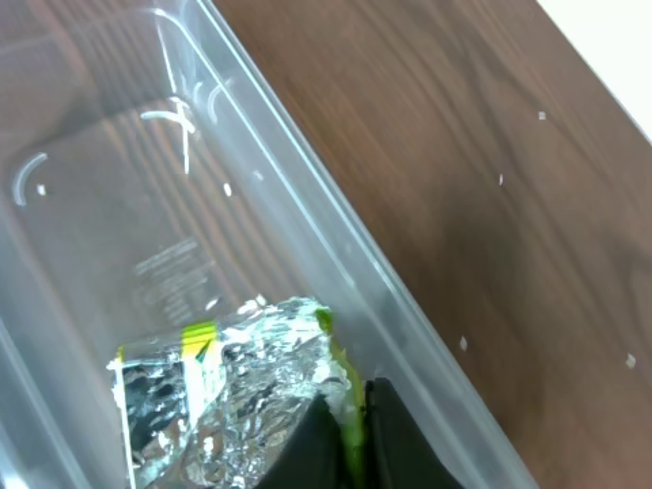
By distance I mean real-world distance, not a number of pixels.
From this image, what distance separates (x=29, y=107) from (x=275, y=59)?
14.5cm

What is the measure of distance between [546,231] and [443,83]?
13.0 centimetres

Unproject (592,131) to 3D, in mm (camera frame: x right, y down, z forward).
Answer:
(210, -89, 330)

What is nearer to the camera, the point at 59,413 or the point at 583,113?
the point at 59,413

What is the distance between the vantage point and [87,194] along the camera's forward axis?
0.817 ft

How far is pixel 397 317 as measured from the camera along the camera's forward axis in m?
0.263

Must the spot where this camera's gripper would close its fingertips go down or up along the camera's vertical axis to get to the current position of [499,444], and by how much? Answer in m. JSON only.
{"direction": "down", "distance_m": 0.083}

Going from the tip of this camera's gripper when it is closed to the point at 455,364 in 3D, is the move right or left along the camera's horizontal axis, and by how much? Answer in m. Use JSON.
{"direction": "right", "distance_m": 0.072}

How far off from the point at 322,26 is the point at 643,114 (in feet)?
0.860

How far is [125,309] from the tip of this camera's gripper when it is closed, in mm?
177

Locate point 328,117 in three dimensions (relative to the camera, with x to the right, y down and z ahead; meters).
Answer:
(0.002, -0.084, 0.293)

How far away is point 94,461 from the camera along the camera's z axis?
21.5 cm

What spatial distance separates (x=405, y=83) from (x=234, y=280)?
0.184 meters

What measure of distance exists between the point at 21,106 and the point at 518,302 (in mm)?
303

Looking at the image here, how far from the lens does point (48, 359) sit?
0.734 feet

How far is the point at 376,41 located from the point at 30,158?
0.232m

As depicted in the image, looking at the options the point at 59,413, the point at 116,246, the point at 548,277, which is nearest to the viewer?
the point at 59,413

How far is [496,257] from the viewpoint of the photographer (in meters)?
0.285

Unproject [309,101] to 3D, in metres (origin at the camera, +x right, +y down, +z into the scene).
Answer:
(-0.011, -0.095, 0.294)

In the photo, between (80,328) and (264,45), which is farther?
(264,45)

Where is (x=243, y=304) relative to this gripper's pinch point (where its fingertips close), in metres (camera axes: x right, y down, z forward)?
(-0.050, -0.001, 0.150)

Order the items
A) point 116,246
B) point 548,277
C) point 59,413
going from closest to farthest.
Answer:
point 59,413 < point 116,246 < point 548,277

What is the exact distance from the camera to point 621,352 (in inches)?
11.06

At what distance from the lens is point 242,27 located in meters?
0.302

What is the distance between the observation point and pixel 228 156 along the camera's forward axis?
26.3 cm

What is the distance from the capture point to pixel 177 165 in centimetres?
26.2

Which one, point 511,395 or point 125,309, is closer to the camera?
point 125,309
